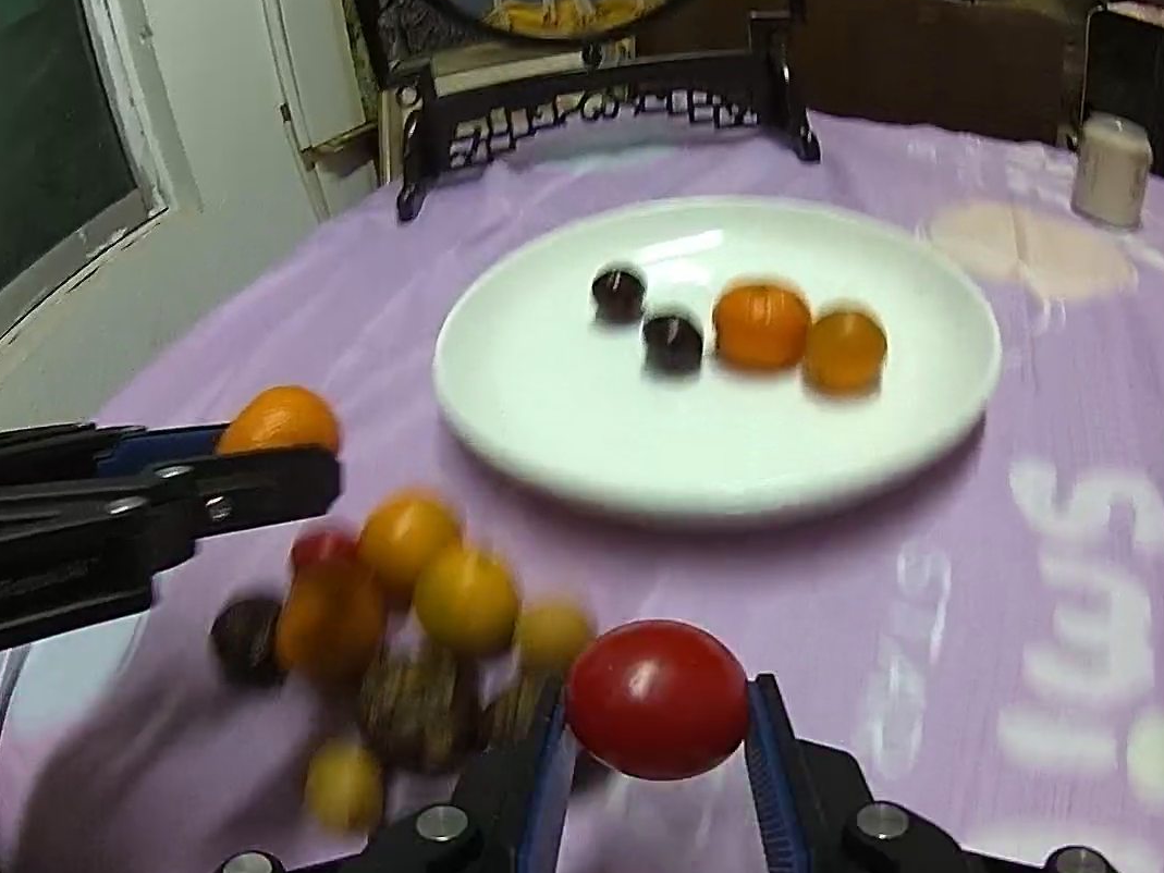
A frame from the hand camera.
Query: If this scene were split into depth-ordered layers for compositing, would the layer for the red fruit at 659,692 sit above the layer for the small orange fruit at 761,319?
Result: yes
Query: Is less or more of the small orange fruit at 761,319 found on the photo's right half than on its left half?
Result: more
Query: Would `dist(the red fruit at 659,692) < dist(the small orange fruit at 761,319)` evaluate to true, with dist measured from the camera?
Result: yes
